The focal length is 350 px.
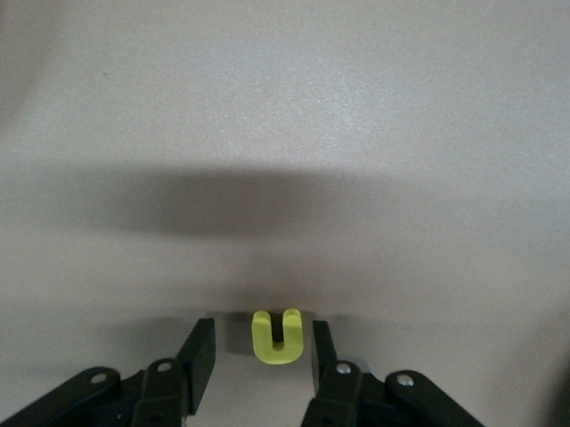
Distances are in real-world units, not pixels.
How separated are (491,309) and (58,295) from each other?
0.21 metres

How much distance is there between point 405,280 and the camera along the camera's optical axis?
16.6cm

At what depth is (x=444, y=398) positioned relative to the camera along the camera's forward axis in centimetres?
9.8

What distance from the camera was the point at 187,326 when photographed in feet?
0.55

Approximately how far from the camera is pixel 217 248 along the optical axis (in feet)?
0.53

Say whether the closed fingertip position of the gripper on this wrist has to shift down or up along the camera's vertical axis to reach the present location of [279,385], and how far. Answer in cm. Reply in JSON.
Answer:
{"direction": "down", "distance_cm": 2.7}

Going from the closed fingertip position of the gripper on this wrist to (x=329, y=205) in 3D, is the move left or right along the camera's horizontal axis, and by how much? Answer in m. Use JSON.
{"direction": "right", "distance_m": 0.030}

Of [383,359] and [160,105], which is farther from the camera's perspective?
[383,359]

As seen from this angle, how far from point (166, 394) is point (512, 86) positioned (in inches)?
7.15

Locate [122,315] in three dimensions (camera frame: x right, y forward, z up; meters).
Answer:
(-0.079, 0.165, -0.049)

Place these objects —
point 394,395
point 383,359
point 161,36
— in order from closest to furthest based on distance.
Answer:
1. point 394,395
2. point 161,36
3. point 383,359

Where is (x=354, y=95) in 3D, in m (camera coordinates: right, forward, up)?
(0.030, 0.152, 0.053)

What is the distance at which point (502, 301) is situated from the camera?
0.17 m

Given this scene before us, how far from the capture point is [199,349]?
0.13 meters

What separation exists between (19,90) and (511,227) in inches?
9.10

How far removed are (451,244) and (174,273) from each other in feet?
0.43

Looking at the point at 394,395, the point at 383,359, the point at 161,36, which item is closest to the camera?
the point at 394,395

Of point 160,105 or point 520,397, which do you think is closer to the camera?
point 160,105

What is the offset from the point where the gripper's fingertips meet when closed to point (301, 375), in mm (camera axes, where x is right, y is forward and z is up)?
(18, 9, -21)

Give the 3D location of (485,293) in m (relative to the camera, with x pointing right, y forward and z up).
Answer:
(0.097, 0.168, -0.038)

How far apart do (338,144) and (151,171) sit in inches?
3.34

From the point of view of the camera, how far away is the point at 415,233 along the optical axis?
16.2 centimetres

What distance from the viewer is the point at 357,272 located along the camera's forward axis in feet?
0.54

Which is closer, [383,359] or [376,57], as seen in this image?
[376,57]

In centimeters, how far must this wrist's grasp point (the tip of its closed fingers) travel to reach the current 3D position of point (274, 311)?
1.4

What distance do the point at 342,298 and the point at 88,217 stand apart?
0.408 ft

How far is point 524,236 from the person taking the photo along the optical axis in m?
0.16
